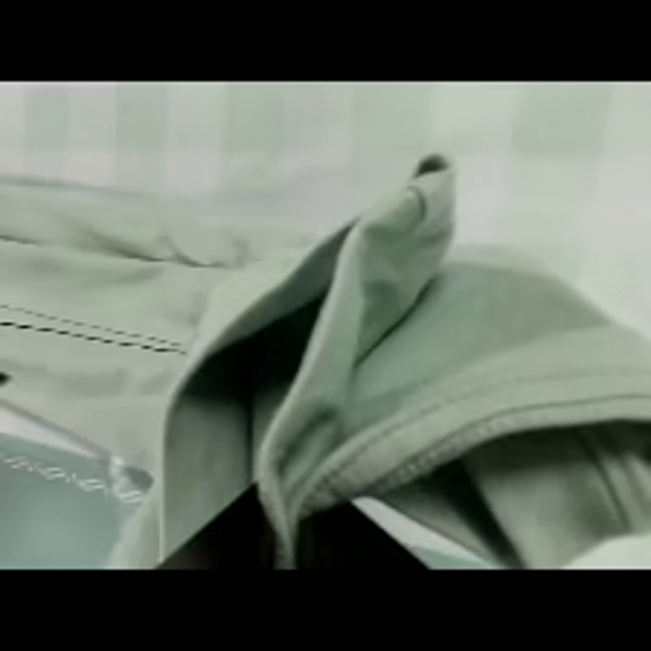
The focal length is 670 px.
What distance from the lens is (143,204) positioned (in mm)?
400

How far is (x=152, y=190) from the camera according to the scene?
1.307 feet

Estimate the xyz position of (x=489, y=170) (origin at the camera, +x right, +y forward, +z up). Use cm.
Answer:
(9.6, 30.9, 8.9)

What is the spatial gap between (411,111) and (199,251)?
0.137 meters

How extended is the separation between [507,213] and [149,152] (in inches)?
8.30

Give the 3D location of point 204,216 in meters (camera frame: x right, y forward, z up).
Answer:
(-0.045, 0.382, 0.083)

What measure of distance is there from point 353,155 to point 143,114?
138 millimetres

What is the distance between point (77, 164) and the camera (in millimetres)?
424

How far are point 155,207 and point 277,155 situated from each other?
0.084 metres

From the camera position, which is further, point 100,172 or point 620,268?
point 100,172

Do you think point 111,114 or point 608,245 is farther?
point 111,114

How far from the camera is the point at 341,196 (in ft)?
1.127

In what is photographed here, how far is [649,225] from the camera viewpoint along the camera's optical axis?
282mm

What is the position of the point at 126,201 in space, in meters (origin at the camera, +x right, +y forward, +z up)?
(-0.095, 0.406, 0.097)

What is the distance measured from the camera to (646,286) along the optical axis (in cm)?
28.5

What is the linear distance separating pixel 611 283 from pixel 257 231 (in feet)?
0.588

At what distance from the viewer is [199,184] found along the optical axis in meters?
0.383

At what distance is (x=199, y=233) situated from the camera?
381 mm

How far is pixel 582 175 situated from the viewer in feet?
0.958

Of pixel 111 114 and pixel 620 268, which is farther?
pixel 111 114

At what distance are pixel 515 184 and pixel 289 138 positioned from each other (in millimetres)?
121
